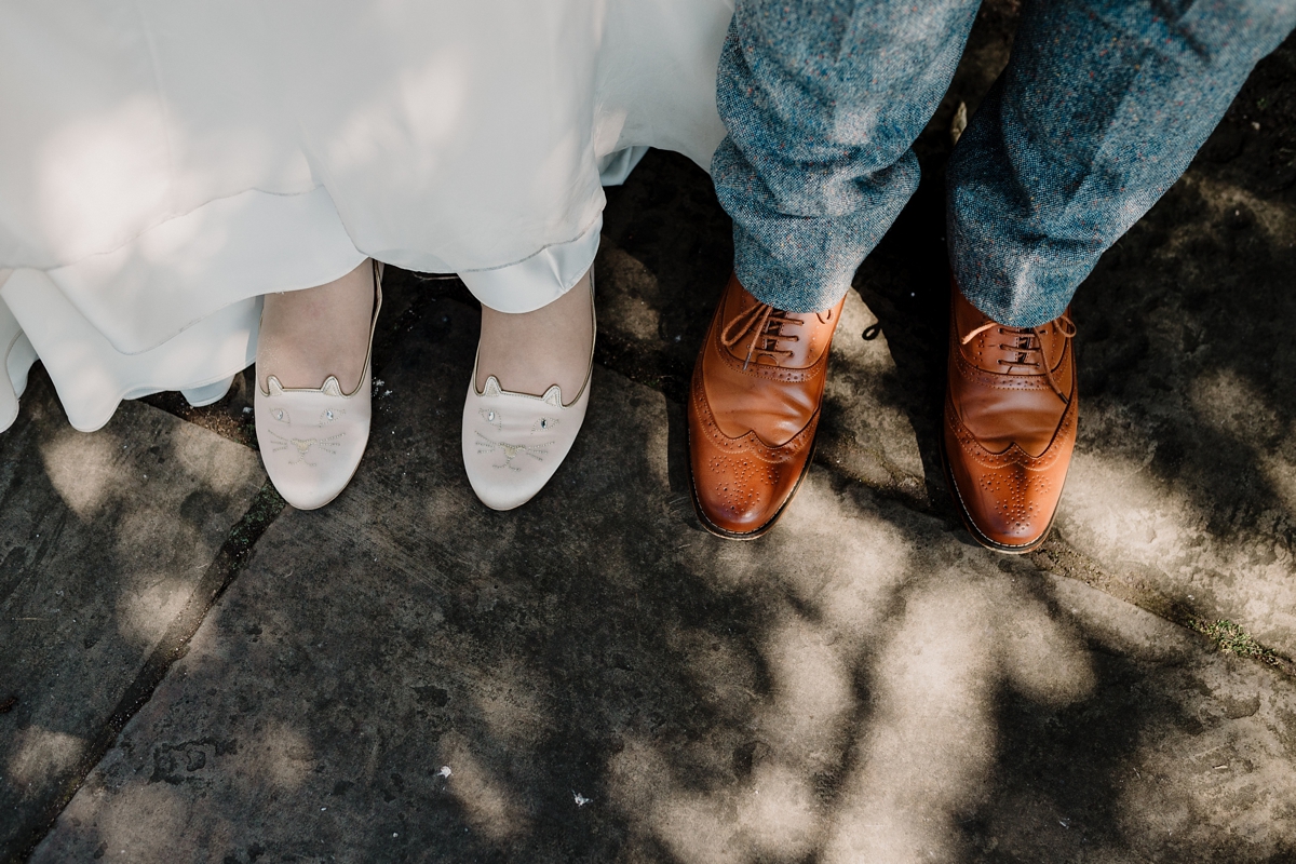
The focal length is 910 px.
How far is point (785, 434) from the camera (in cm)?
71.0
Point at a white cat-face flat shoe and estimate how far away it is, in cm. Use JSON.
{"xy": [315, 430], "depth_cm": 72.9}
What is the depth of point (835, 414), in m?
0.78
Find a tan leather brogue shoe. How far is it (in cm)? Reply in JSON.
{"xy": [1009, 426], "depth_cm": 69.7}
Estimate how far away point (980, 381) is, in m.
0.71
